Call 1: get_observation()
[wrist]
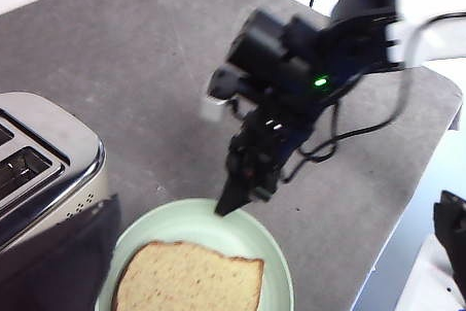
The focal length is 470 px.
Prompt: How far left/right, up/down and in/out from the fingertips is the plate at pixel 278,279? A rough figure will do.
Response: 2 mm to the left, 295 mm down, 322 mm forward.

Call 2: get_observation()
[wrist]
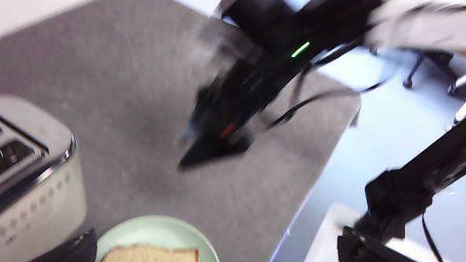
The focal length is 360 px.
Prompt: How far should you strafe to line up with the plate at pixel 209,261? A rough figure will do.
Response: 15 mm to the left.

